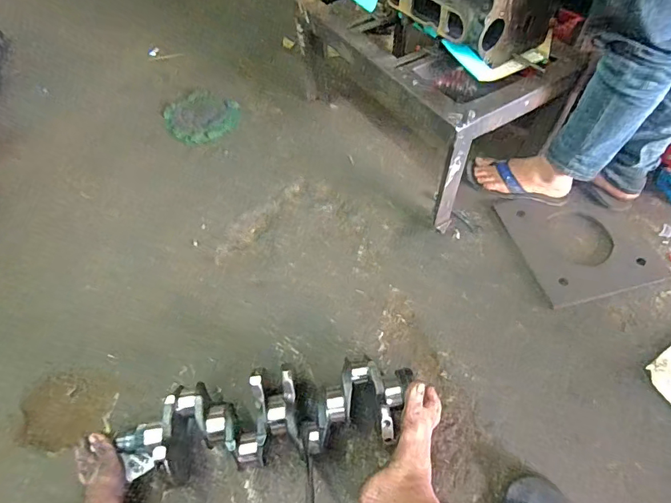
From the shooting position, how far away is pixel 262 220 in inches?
43.59

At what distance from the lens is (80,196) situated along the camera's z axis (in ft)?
3.882

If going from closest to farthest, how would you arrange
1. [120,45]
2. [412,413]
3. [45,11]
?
[412,413]
[120,45]
[45,11]

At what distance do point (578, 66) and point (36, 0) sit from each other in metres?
2.087

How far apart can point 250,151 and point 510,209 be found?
0.736m

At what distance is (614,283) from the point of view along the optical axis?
958mm

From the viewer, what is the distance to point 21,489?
0.775 meters

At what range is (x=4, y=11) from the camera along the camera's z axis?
171.7 cm

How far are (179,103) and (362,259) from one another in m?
0.809

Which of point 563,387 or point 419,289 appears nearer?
point 563,387

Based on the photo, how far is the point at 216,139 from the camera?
1.284 meters

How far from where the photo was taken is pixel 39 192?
1178 millimetres

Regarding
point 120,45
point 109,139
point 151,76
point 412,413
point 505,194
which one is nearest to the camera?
point 412,413

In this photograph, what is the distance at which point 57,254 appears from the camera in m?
1.083

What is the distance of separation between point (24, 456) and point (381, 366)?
2.233ft

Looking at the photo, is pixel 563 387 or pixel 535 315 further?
pixel 535 315

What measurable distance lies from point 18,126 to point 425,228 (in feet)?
3.945

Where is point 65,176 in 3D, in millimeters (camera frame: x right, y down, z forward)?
(-740, -207, 1211)

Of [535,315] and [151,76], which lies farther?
[151,76]

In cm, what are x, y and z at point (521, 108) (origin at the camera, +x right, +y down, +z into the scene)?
(37.8, -29.1, 86.1)

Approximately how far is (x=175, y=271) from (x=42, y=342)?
30.4 centimetres

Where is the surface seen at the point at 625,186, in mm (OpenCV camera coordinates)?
(696, -156, 1009)

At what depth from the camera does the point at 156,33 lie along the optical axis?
1.676 m
